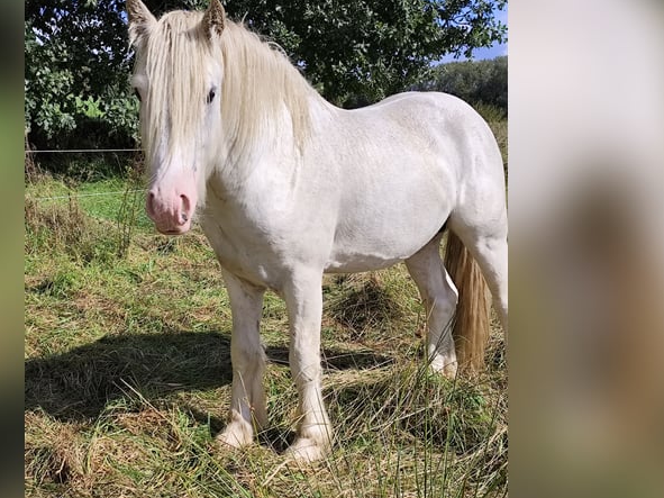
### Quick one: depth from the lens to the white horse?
2.58m

